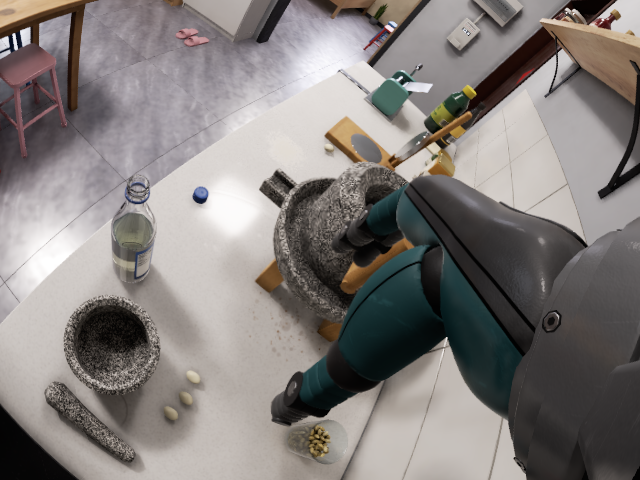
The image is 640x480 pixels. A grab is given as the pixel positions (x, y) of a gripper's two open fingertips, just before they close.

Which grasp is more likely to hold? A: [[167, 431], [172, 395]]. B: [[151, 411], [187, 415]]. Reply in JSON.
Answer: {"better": "A", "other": "blocked"}

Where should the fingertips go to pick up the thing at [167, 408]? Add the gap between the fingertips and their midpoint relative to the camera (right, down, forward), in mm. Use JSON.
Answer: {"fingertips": [[163, 422], [177, 404]], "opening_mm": 39, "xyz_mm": [-227, 263, 420]}

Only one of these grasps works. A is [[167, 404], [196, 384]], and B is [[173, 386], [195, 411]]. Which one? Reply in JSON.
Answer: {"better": "B", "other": "blocked"}

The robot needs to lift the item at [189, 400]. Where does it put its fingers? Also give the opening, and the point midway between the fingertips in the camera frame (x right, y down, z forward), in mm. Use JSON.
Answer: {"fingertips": [[176, 406], [194, 390]], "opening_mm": 39, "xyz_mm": [-208, 245, 444]}

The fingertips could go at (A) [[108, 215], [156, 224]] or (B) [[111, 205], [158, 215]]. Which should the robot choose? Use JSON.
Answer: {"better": "B", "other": "slips"}

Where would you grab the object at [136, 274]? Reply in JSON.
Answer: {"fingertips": [[107, 194], [161, 217]]}

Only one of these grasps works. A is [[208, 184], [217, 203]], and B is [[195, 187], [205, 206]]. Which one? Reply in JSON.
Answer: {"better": "B", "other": "misses"}

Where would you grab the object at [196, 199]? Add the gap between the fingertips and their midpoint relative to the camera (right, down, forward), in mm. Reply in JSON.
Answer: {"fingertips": [[188, 192], [212, 202]], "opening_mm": 53, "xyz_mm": [-238, -85, 626]}

